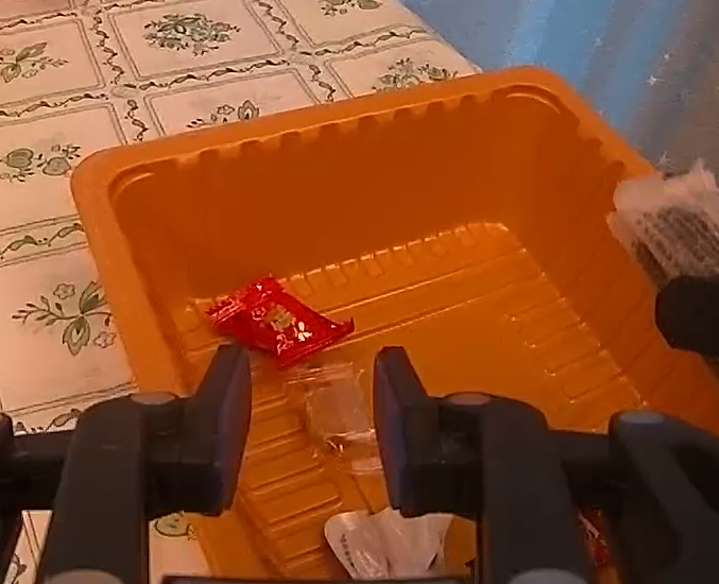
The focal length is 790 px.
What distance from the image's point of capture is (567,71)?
102.9 cm

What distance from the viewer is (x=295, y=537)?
10.21 inches

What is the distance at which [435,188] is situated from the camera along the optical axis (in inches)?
13.48

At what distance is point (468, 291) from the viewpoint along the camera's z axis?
34.1 centimetres

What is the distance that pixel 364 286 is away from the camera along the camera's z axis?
0.334 meters

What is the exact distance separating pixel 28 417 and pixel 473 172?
212 mm

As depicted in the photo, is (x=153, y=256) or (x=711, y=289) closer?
(x=711, y=289)

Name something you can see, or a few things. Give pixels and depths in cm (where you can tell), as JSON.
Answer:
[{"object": "red candy", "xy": [278, 323], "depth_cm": 29.3}, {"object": "clear wrapper", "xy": [337, 413]}]

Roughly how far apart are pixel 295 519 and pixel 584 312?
15.4 cm

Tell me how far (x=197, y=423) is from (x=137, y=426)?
0.039 feet

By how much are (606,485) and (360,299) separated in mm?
235

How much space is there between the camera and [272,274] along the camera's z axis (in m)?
0.324

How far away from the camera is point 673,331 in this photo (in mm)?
197

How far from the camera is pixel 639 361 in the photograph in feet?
1.030

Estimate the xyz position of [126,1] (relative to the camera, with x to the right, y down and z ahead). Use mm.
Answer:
(-142, -175, 447)

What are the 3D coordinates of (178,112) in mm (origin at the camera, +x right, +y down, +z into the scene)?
(-90, -89, 382)

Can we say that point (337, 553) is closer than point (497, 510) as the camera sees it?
No
